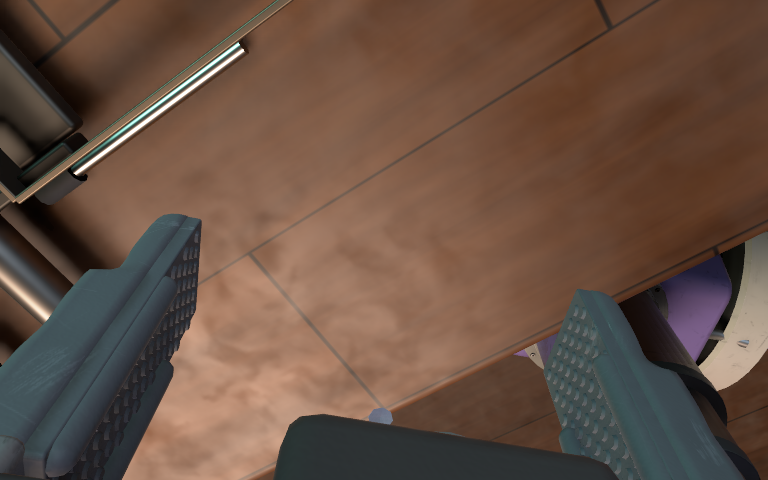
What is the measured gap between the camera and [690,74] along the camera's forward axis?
0.970 feet

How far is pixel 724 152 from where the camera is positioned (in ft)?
1.028

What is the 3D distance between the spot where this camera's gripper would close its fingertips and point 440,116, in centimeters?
17.2

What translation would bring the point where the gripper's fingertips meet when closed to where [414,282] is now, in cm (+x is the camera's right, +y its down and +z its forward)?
(1.8, 0.9, 19.6)

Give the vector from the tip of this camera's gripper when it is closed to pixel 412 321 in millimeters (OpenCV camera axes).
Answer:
(17, 34, 208)

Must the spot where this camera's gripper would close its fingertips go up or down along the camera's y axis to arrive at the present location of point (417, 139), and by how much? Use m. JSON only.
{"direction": "up", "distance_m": 0.067}

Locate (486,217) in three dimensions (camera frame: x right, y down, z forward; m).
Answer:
(0.056, -0.012, 0.333)

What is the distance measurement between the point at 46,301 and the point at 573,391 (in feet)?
0.944

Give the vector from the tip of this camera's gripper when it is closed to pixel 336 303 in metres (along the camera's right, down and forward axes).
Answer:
(-0.028, 0.023, 0.204)

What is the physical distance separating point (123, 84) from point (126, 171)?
0.047 meters

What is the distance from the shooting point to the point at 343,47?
0.293 metres

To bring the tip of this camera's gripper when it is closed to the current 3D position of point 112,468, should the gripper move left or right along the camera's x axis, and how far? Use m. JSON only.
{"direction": "left", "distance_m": 0.048}

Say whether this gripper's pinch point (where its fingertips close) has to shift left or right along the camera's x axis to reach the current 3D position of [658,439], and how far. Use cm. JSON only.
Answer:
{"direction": "right", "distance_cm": 5.0}

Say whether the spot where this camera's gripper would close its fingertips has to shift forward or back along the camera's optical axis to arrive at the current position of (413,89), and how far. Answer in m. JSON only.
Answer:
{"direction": "forward", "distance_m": 0.144}

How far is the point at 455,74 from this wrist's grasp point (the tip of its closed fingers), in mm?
174

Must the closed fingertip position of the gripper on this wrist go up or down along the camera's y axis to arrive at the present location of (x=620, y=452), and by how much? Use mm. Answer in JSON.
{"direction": "down", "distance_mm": 26}

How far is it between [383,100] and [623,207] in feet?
0.468

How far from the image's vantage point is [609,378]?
0.124 m

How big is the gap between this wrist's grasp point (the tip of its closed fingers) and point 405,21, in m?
0.176

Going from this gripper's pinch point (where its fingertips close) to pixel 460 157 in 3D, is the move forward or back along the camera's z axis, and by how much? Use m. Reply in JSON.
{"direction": "forward", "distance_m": 0.160}
